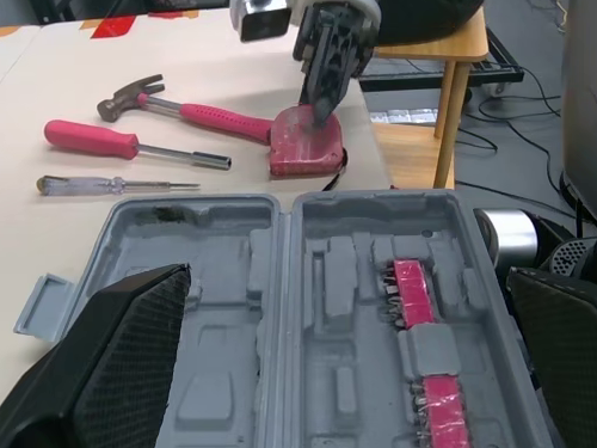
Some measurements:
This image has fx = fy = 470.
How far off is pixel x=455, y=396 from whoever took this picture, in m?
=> 0.224 m
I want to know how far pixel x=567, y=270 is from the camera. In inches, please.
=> 12.5 in
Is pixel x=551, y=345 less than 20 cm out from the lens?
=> Yes
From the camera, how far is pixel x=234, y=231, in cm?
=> 32.3 cm
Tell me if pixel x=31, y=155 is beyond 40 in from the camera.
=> No
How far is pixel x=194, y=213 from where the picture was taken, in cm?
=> 33.1 cm
